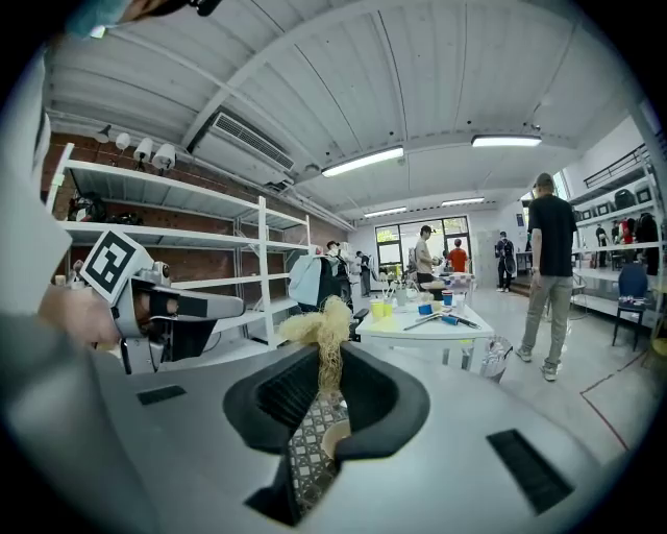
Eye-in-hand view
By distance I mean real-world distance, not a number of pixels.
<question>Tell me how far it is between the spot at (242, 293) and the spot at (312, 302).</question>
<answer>1.48 m</answer>
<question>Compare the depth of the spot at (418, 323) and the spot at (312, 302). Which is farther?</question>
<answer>The spot at (312, 302)</answer>
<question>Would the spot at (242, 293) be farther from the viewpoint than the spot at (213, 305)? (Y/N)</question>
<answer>Y</answer>
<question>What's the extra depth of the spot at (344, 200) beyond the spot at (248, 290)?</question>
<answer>2.03 m</answer>
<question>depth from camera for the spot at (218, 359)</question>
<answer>1.31 m</answer>
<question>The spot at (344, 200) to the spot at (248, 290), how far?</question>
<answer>3.37 m</answer>
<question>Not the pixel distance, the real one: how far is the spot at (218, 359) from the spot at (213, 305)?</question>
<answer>1.86 m</answer>
